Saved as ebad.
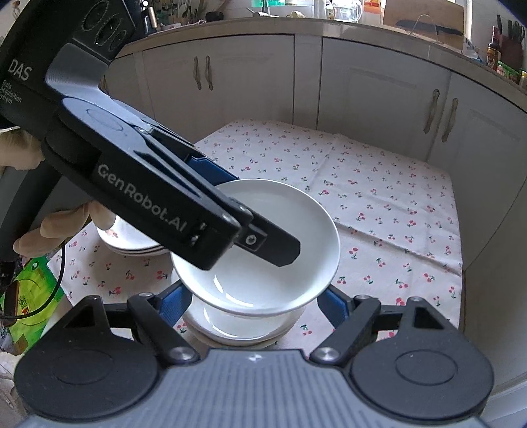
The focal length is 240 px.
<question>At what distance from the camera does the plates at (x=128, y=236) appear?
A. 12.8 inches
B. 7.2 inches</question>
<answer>A</answer>
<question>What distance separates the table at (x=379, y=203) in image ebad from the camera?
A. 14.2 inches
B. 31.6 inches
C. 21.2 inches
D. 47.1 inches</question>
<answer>A</answer>
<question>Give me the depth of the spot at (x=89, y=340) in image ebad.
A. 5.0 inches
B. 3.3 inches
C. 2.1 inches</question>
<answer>C</answer>
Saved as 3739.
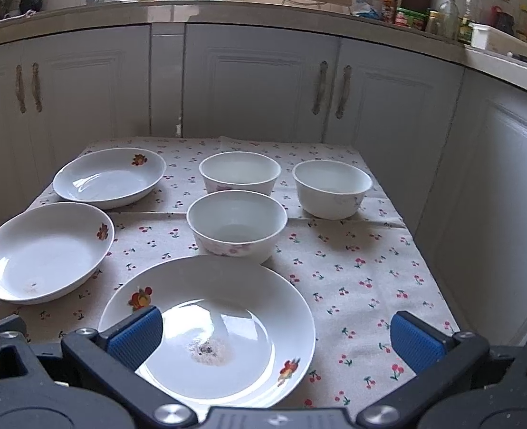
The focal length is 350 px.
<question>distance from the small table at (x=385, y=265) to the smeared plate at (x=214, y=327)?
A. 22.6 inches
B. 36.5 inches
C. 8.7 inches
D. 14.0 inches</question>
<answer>C</answer>
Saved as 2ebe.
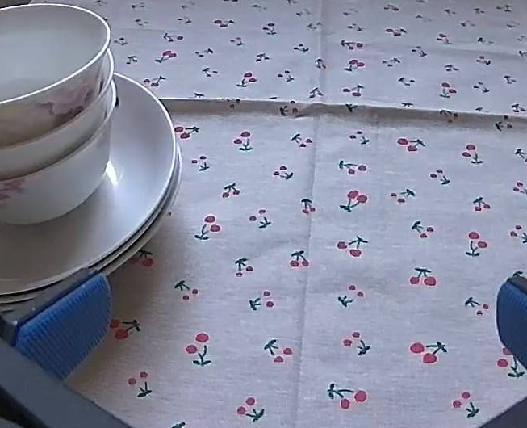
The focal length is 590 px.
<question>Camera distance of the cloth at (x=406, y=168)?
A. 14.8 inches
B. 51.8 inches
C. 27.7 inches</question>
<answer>A</answer>
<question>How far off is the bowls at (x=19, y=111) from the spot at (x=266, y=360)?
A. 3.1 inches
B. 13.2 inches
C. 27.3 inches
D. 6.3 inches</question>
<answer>D</answer>
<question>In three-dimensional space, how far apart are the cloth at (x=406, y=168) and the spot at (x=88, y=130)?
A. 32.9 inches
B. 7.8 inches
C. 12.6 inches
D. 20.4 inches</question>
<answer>B</answer>
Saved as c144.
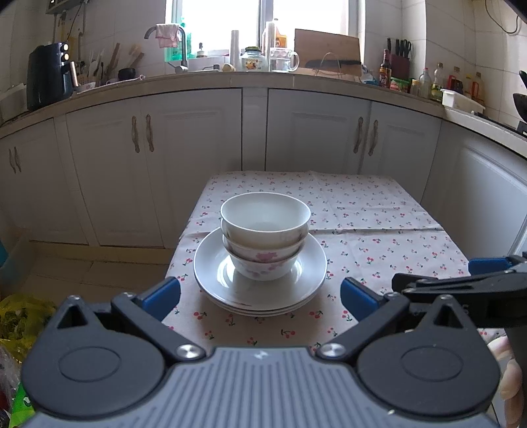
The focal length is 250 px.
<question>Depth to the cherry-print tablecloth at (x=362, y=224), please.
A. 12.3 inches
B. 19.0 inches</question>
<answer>B</answer>
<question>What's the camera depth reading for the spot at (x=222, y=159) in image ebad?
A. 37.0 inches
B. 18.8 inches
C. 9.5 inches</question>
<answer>B</answer>
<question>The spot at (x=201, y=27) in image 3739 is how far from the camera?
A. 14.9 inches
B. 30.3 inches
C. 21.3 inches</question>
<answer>B</answer>
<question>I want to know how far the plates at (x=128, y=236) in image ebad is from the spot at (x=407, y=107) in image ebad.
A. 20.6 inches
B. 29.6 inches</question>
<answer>B</answer>
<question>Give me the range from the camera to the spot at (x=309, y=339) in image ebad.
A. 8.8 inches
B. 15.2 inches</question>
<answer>A</answer>
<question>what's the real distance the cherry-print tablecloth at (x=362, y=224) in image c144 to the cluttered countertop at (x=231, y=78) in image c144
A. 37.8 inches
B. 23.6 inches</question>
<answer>B</answer>
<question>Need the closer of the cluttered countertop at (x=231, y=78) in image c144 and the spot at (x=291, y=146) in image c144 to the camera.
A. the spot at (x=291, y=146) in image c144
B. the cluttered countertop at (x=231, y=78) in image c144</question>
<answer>B</answer>
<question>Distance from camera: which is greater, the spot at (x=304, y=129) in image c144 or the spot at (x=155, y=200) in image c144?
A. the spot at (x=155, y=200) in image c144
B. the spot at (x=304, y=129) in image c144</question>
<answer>A</answer>
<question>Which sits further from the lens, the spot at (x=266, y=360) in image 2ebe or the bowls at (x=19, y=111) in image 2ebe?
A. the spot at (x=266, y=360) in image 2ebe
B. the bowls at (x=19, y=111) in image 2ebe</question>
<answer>A</answer>
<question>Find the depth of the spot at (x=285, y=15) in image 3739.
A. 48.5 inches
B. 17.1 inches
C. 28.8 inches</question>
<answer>C</answer>
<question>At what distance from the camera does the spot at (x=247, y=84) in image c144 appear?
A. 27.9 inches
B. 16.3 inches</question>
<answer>A</answer>
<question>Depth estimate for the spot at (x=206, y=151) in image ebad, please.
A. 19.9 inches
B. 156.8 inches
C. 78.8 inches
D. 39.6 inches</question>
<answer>A</answer>
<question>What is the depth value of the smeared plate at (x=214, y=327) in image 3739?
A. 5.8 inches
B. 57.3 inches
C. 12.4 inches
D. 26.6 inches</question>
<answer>C</answer>
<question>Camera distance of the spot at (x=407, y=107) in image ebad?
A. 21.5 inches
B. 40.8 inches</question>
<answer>A</answer>
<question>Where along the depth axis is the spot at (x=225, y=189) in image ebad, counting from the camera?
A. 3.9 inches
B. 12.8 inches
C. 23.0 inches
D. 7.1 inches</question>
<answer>D</answer>
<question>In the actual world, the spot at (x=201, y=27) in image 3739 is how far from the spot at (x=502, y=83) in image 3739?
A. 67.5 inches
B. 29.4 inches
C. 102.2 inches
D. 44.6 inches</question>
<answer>B</answer>
